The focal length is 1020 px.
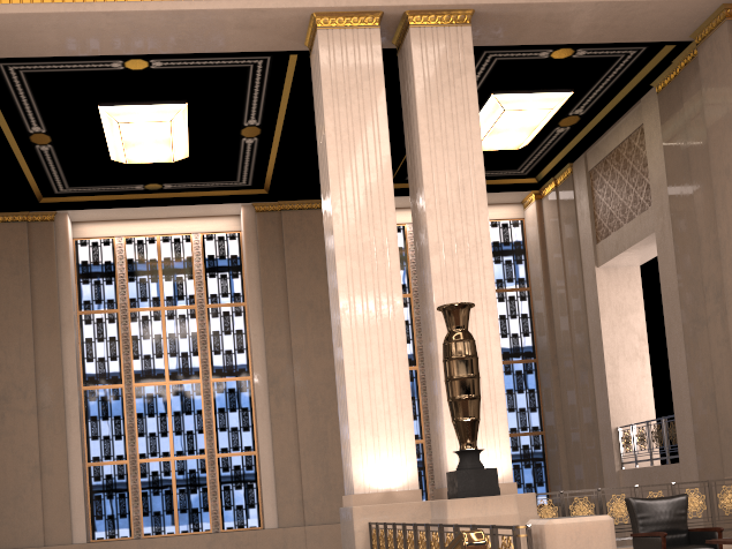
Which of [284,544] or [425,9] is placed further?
[284,544]

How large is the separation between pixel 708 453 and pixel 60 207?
11.0m

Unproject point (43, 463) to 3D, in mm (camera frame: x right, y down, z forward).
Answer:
(-5380, 3107, 16426)

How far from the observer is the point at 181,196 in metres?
17.6

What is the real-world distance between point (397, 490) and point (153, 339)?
841 cm

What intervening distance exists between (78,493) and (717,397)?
33.0ft

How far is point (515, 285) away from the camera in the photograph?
19159 mm

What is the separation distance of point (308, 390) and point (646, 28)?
7.93 m

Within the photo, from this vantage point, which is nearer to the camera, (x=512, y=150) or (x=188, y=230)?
(x=512, y=150)

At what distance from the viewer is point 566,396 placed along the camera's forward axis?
17833mm

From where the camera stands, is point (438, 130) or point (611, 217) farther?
point (611, 217)

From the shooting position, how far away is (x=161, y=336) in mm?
17872

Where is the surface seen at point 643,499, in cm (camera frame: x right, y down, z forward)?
(274, 221, 996)

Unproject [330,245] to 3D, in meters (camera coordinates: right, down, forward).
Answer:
(-0.40, -0.32, 11.40)

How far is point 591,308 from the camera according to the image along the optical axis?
16831 mm

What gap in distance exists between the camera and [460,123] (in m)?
11.6

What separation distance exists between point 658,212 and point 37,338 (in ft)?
32.9

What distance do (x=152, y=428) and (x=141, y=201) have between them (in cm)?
391

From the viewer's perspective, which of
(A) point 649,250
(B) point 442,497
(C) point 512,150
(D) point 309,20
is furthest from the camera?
(C) point 512,150

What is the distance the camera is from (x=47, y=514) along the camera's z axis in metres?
16.2

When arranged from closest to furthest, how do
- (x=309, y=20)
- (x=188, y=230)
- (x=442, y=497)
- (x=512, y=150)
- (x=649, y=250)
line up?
(x=442, y=497) → (x=309, y=20) → (x=649, y=250) → (x=512, y=150) → (x=188, y=230)

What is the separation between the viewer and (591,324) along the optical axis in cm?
1683

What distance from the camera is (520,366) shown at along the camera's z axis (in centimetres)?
1881
